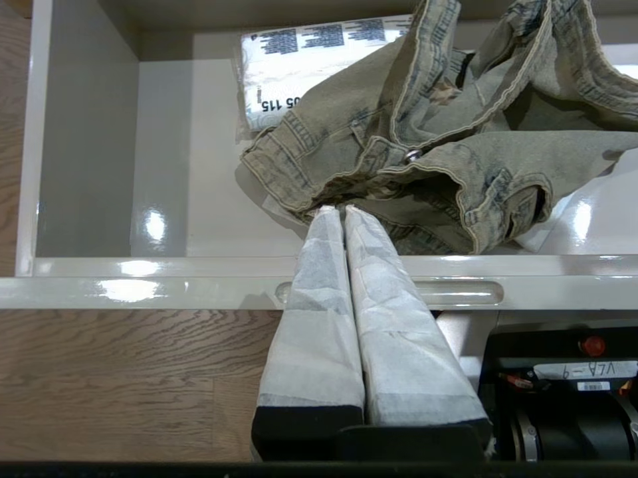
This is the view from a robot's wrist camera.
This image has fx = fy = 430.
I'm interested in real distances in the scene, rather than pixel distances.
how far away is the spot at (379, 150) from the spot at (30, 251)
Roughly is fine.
28 centimetres
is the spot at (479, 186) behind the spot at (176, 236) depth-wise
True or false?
false
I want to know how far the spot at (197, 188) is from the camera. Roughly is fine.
48 centimetres
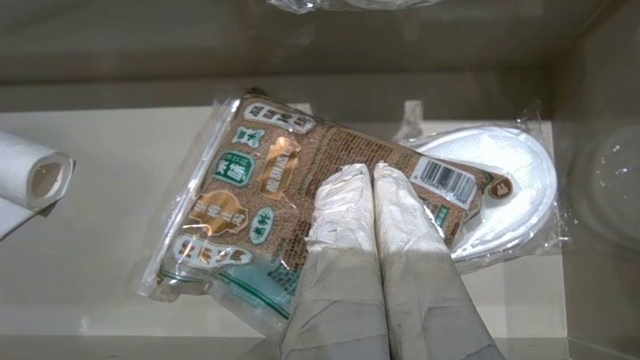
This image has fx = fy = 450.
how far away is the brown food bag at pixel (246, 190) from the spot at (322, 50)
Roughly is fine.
14 centimetres
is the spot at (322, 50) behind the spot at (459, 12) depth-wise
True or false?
true
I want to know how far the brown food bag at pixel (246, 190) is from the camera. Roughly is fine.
36 centimetres
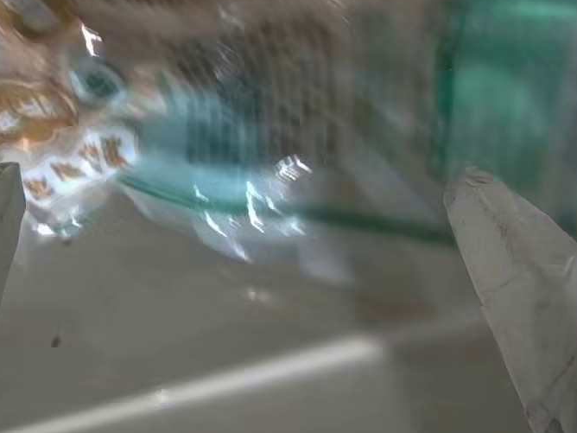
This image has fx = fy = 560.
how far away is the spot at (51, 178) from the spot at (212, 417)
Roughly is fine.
11 centimetres
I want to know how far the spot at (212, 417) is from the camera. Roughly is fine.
22 centimetres
